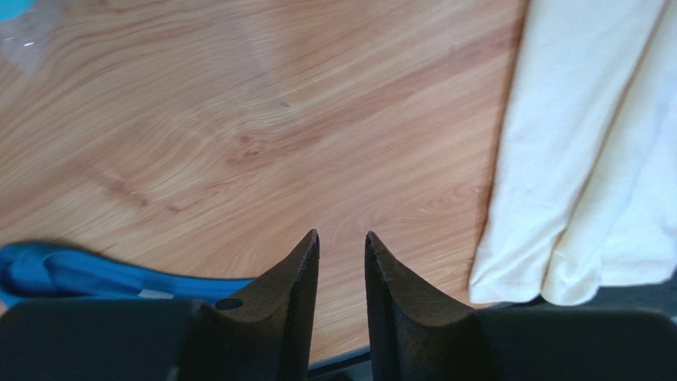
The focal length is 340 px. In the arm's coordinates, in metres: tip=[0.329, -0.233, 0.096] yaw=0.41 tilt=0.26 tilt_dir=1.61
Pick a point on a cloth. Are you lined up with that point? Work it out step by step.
Cloth: pixel (579, 236)
Going straight down, the gripper lands at: (330, 143)
Error right in the picture ≈ 0.199 m
Error up in the picture ≈ -0.086 m
Picture right, in the arm's axes = (cos(yaw), sin(yaw)) = (cos(0.41), sin(0.41)) = (0.917, 0.399)
Picture up, in the arm's axes = (-sin(yaw), cos(yaw)) = (-0.399, 0.917)
Move = error right × picture right + error up × picture up = 0.199 × (0.917, 0.399) + (-0.086) × (-0.399, 0.917) = (0.217, 0.001) m
New position = tip + move = (0.329, -0.233) + (0.217, 0.001) = (0.546, -0.232) m
Distance to move = √(0.217² + 0.001²) = 0.217 m
Lined up (within 0.02 m)? 0.217 ≥ 0.02, so no
